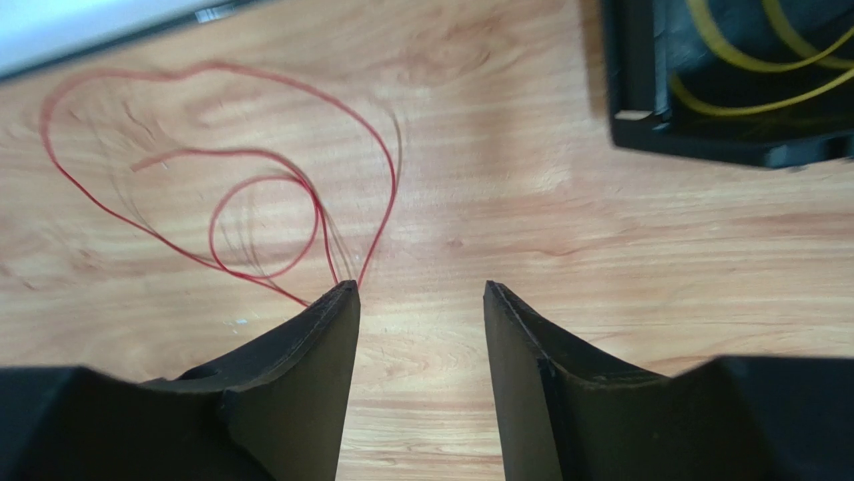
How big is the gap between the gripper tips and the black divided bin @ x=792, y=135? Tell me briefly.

Roughly 5.0 inches.

